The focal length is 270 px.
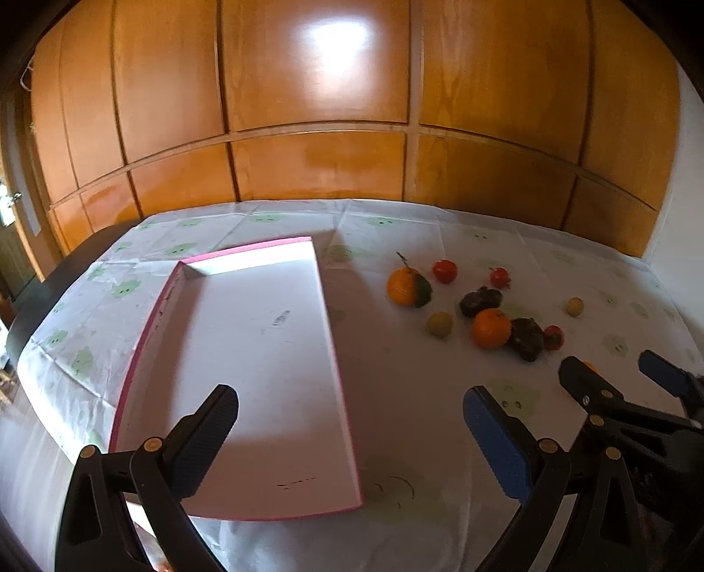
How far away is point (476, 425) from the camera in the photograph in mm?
88

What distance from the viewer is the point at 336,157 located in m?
0.469

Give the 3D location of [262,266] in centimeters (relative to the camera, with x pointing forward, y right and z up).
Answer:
(33.1, -11.3, 5.1)

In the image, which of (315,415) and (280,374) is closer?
(315,415)

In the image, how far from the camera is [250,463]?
15.6cm

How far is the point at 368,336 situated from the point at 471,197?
40.9cm

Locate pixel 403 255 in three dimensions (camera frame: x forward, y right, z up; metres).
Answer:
(0.352, 0.071, 0.069)

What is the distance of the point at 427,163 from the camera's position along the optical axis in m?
0.452

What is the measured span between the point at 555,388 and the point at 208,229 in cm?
56.2

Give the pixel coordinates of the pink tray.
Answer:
(246, 517)

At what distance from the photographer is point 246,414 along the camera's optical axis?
18.5 centimetres

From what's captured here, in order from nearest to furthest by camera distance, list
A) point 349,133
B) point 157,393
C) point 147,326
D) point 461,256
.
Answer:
point 157,393, point 147,326, point 461,256, point 349,133

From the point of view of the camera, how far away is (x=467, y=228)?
1.395ft

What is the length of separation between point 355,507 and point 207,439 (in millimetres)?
89

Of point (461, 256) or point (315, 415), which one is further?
point (461, 256)

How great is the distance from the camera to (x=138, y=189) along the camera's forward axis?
542 mm

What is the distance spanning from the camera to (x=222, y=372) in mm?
213

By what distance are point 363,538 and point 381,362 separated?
14.3cm
